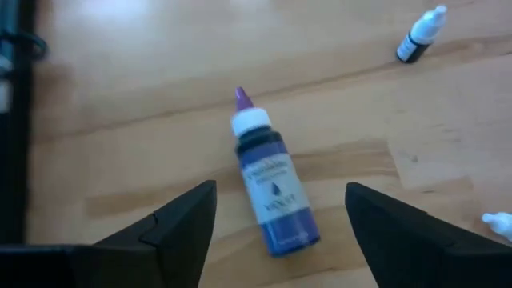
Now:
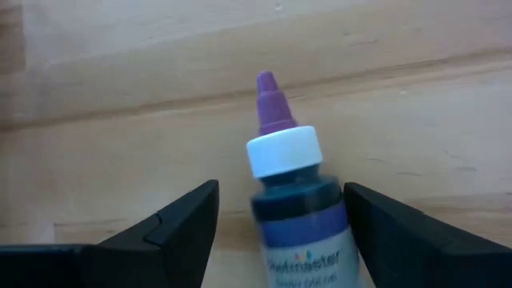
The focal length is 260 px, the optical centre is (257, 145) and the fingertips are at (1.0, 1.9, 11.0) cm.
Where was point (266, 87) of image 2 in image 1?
[239, 94]
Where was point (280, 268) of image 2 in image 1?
[255, 173]
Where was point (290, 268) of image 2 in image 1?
[261, 171]
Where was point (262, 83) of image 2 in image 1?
[238, 92]
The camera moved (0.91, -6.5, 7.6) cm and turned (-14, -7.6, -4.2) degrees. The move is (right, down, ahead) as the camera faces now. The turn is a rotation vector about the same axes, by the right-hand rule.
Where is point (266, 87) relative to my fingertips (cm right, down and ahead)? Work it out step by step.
Match in image 1: (239, 94)
Lens distortion: small
Corrected for the turn = (239, 94) rotated by (14, 7.6, 4.2) degrees = (280, 23)
Parallax in y = 23 - 87 = -64 px
Pixels from centre = 23 - 145 = -122 px
Depth = (focal length · move down - pixels from centre · move ahead) / parallax = (260 · (-6.5) - (-122) · 7.6) / (-64) = (-1690 - (-927.2)) / (-64) = -762.8 / (-64) = 11.9 cm
Right of the camera = (x - centre x) · depth / focal length = (266 - 257) · 11.9 / 260 = 0.4 cm
Down from the camera = (y - centre y) · depth / focal length = (87 - 145) · 11.9 / 260 = -2.7 cm
Offset = (right, down, depth) - fingertips = (0.4, -2.7, 11.9) - (1.0, 1.9, 11.0) = (-0.6, -4.6, 0.9) cm
Between the fingers? no
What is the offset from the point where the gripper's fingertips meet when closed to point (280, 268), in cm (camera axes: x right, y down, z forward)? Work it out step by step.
Match in image 1: (255, 173)
Lens distortion: small
Corrected for the turn = (255, 173) rotated by (14, 7.6, 4.2) degrees = (290, 110)
Parallax in y = 110 - 268 = -158 px
Pixels from centre = 110 - 145 = -35 px
Depth = (focal length · move down - pixels from centre · move ahead) / parallax = (260 · (-6.5) - (-35) · 7.6) / (-158) = (-1690 - (-266)) / (-158) = -1424 / (-158) = 9.0 cm
Right of the camera = (x - centre x) · depth / focal length = (280 - 257) · 9.0 / 260 = 0.8 cm
Down from the camera = (y - centre y) · depth / focal length = (268 - 145) · 9.0 / 260 = 4.3 cm
Offset = (right, down, depth) - fingertips = (0.8, 4.3, 9.0) - (1.0, 1.9, 11.0) = (-0.2, 2.4, -2.0) cm
Between the fingers? maybe
